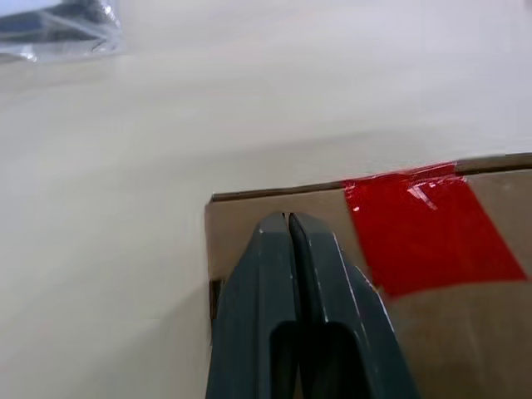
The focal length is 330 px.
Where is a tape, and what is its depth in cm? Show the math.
Pixel: (429, 224)
Opposite edges: (360, 243), (491, 220)
Size in the image = sqrt((491 - 360)**2 + (243 - 220)**2) = 133 px
True size ~ 4.2 cm
Depth = focal length * true size / size in the image = 330 * 4.2 / 133 = 10.4 cm
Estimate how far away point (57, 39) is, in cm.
25.1
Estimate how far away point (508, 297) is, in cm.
8.7
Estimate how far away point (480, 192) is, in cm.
10.5
